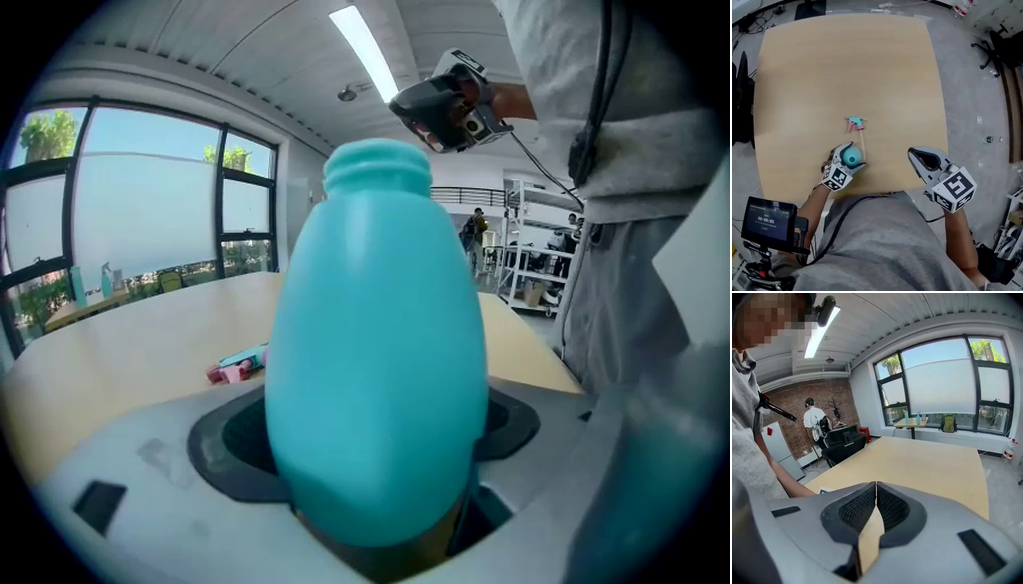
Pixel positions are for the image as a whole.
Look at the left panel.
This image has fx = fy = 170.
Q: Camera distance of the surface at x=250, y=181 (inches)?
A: It's 74.5 in away.
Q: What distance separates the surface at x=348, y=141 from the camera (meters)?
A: It's roughly 2.585 m from the lens.
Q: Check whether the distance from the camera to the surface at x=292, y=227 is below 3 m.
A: Yes
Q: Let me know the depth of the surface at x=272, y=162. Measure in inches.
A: That's 84.2 in.
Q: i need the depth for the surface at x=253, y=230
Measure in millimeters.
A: Depth: 2157 mm.
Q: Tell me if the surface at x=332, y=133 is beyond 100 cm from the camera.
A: Yes
